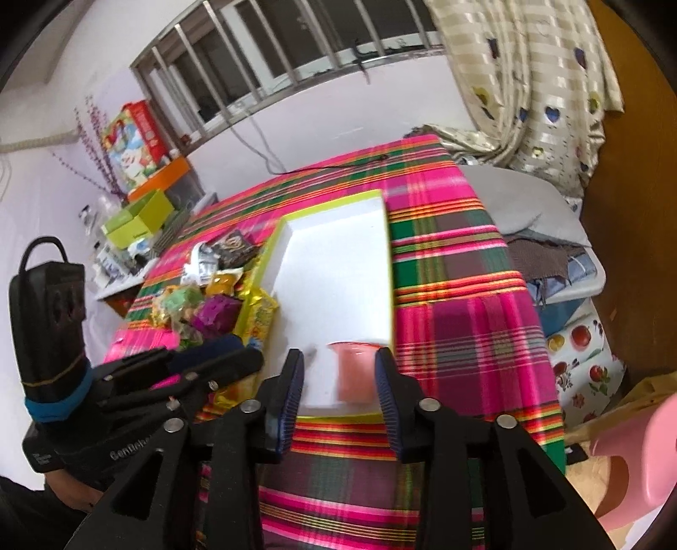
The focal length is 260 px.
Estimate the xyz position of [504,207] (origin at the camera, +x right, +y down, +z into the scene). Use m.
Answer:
(0.417, -0.202, 0.533)

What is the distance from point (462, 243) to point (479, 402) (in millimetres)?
171

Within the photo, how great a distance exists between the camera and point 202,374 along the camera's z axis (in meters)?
0.126

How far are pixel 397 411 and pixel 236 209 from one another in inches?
25.50

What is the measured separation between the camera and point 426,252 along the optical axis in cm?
26.8

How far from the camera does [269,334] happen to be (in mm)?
268

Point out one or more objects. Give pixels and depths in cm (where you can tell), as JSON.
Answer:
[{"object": "pink plastic chair", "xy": [643, 457]}, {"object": "plaid-covered table", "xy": [466, 317], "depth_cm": 20.1}]

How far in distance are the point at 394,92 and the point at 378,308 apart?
703 mm

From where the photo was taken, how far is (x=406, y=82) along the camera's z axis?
0.561 m

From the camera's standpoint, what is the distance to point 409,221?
316 millimetres

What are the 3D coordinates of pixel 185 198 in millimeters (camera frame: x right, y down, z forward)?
(-604, -354, 860)

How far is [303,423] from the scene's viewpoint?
19.2 cm

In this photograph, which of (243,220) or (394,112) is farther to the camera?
(394,112)

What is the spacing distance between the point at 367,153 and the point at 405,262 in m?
0.397

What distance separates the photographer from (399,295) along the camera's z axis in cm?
24.4

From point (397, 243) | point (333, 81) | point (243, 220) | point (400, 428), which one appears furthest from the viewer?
point (333, 81)

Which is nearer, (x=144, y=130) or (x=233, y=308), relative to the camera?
(x=233, y=308)

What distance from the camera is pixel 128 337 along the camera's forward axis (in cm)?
41.4
